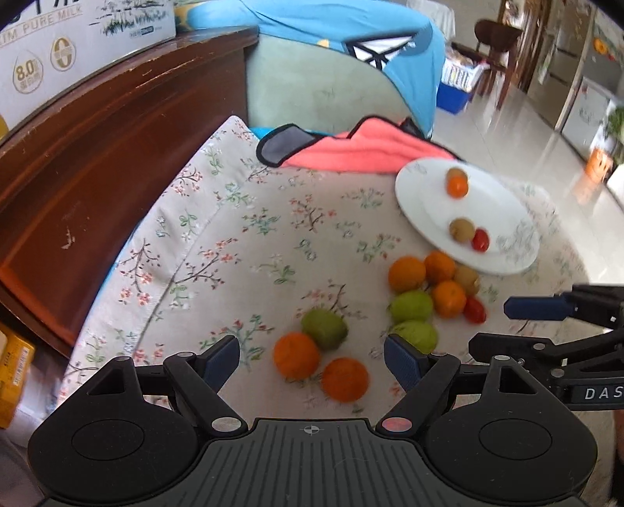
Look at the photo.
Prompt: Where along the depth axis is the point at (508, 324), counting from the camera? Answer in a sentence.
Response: The camera sees the point at (508, 324) at a depth of 232 mm.

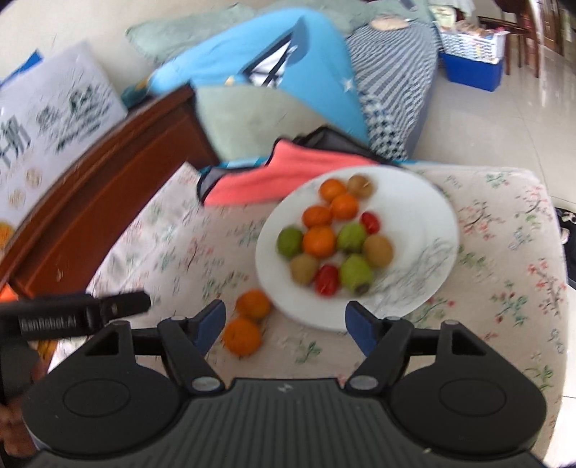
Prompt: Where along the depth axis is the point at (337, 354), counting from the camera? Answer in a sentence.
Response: The camera sees the point at (337, 354) at a depth of 195 mm.

